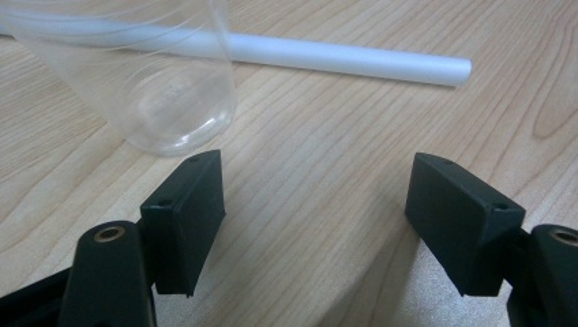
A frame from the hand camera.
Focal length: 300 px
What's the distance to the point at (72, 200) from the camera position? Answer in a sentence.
The distance from the camera to the point at (72, 200) is 0.107m.
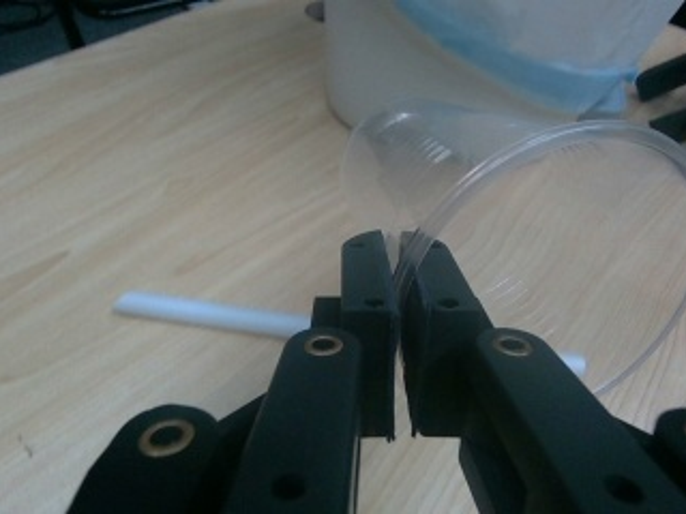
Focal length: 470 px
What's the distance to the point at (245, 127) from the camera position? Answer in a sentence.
The distance from the camera to the point at (245, 127) is 0.330m.
